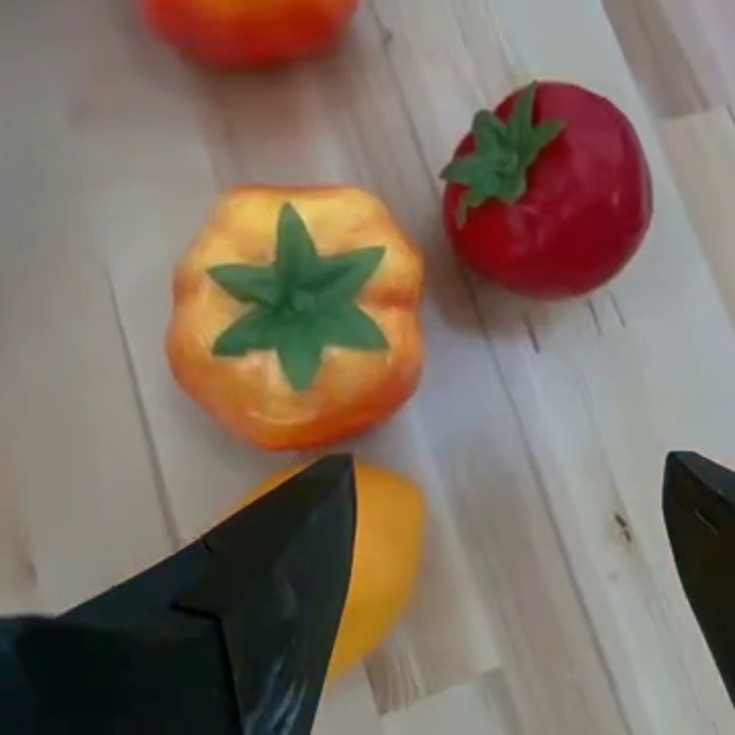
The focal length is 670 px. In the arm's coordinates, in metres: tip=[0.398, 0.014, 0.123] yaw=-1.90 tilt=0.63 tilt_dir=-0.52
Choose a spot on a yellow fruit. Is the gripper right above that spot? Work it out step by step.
Yellow fruit: at (388, 497)
Going straight down, the gripper lands at: (431, 522)
Gap right in the picture ≈ -0.017 m
Gap up in the picture ≈ 0.006 m
Picture right, in the arm's axes = (cos(yaw), sin(yaw)) = (cos(-1.90), sin(-1.90)) = (-0.323, -0.946)
Picture up, in the arm's axes = (-sin(yaw), cos(yaw)) = (0.946, -0.323)
Move = gap right × picture right + gap up × picture up = -0.017 × (-0.323, -0.946) + 0.006 × (0.946, -0.323) = (0.011, 0.014) m
Goal = tip + move = (0.398, 0.014) + (0.011, 0.014) = (0.409, 0.028) m
Distance to move = √(0.011² + 0.014²) = 0.018 m
Lined up (within 0.02 m)? 0.018 < 0.02, so yes
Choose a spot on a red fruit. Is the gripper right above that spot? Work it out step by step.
Red fruit: at (548, 172)
Going straight down, the gripper lands at: (431, 522)
Gap right in the picture ≈ 0.026 m
Gap up in the picture ≈ 0.099 m
Picture right, in the arm's axes = (cos(yaw), sin(yaw)) = (cos(-1.90), sin(-1.90)) = (-0.323, -0.946)
Picture up, in the arm's axes = (-sin(yaw), cos(yaw)) = (0.946, -0.323)
Move = gap right × picture right + gap up × picture up = 0.026 × (-0.323, -0.946) + 0.099 × (0.946, -0.323) = (0.085, -0.057) m
Goal = tip + move = (0.398, 0.014) + (0.085, -0.057) = (0.483, -0.043) m
Distance to move = √(0.085² + (-0.057)²) = 0.102 m
Lined up (within 0.02 m)? 0.102 ≥ 0.02, so no
